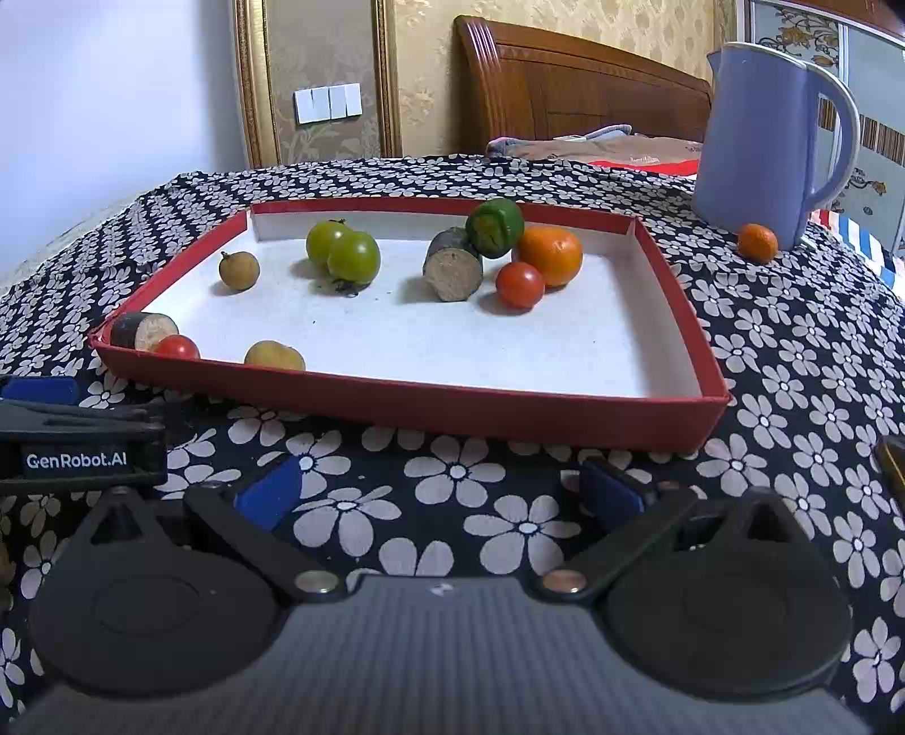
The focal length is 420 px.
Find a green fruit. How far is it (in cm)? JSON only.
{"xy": [353, 261], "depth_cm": 25.0}
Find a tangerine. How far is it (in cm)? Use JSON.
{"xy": [548, 249], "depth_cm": 23.7}
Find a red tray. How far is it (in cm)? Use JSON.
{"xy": [611, 363], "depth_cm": 20.1}
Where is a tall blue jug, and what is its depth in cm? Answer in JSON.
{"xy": [755, 169], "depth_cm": 32.8}
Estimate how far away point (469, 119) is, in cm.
113.2
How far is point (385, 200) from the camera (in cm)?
30.4
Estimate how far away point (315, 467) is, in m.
0.156
